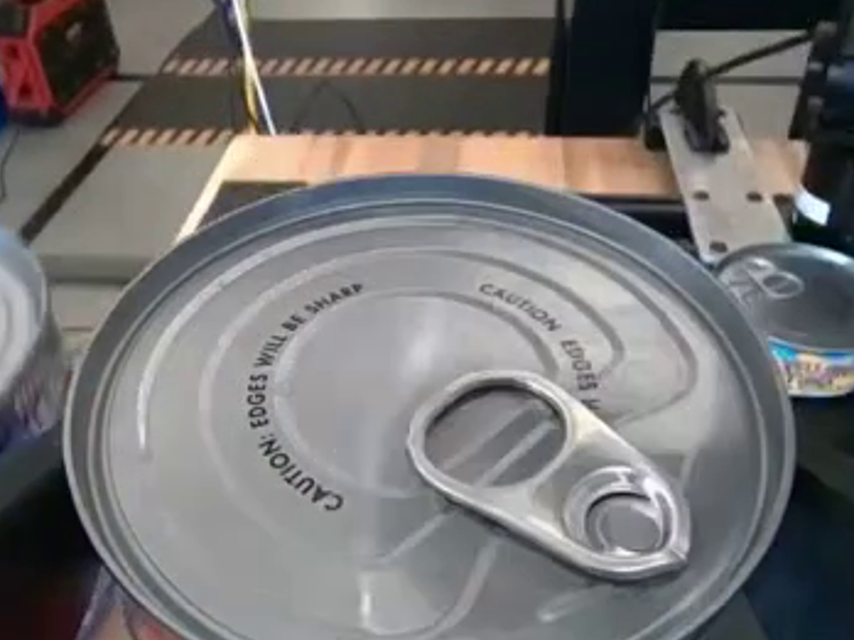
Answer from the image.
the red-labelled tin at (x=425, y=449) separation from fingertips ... 2.1 cm
